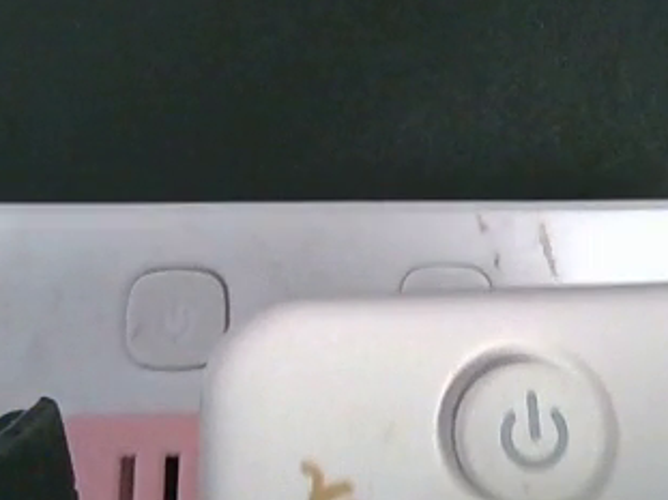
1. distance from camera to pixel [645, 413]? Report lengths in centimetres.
about 7.2 cm
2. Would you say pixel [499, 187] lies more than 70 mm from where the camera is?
yes
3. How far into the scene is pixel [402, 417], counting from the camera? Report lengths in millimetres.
about 72 mm
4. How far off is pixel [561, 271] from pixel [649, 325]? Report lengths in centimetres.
about 5.9 cm
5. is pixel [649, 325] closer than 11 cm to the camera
yes
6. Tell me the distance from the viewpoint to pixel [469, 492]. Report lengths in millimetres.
about 70 mm
